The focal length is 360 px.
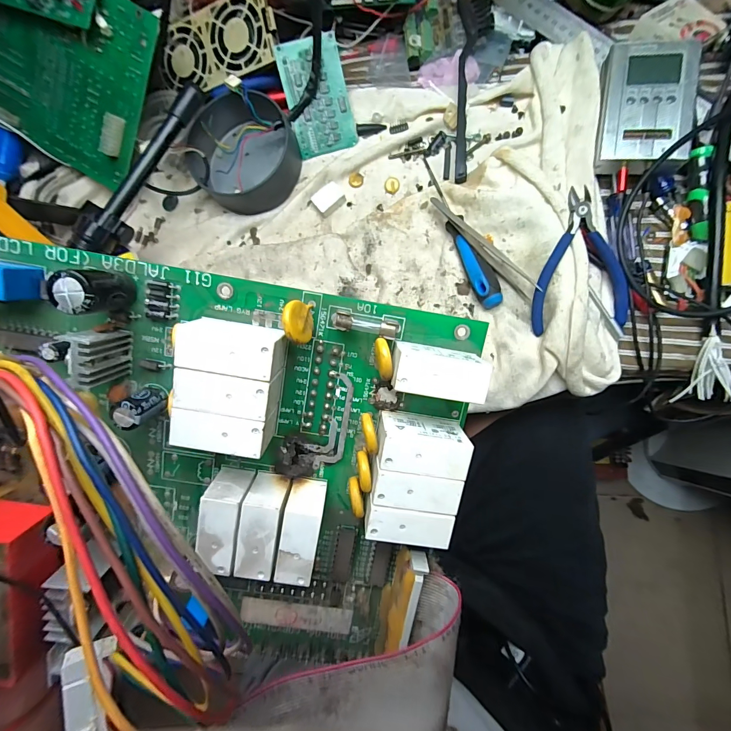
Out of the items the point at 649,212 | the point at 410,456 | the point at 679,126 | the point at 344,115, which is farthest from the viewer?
the point at 344,115

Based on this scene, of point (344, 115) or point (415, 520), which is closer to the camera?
point (415, 520)

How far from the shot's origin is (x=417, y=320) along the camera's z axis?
12.8 centimetres

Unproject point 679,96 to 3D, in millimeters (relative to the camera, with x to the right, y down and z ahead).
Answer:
(257, -221, 294)

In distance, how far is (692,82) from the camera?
0.291 metres

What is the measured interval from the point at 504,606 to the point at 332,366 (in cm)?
35.4

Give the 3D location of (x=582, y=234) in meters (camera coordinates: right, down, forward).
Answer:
(0.180, -0.108, 0.298)

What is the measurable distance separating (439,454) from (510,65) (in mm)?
425

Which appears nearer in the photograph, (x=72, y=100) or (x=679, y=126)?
(x=679, y=126)

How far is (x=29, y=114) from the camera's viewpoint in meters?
0.371

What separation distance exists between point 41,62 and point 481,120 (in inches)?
17.02

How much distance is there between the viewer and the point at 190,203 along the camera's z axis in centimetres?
39.4

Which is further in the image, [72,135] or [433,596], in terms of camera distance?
[72,135]

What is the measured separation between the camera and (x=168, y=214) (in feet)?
1.305

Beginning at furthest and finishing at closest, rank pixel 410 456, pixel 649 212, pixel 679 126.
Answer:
pixel 649 212
pixel 679 126
pixel 410 456

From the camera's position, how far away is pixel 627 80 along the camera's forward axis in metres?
0.302

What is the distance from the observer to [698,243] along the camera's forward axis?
31.2 cm

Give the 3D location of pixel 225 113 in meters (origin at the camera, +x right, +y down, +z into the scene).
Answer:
(-0.146, -0.264, 0.375)

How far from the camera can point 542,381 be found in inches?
12.39

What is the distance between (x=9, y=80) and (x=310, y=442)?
0.521 metres

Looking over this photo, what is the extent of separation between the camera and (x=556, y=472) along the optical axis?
36.1 centimetres

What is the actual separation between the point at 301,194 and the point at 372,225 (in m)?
0.087

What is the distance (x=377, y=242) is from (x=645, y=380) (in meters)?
0.273
